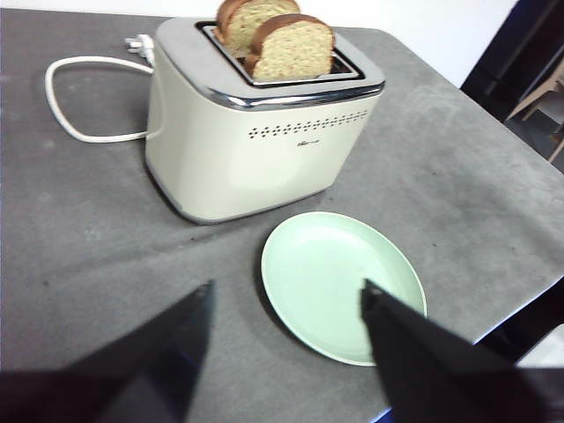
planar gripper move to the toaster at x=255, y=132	1.2 inches to the left, 0.4 inches up
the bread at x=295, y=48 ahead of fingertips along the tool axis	12.5 inches
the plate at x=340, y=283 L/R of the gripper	right
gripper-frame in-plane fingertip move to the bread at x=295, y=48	0.3 inches to the right, 3.3 inches up
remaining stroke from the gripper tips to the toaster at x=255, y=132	10.5 inches
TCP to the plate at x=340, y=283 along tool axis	11.8 inches
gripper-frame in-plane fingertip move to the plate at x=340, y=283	2.4 inches to the right, 6.8 inches down
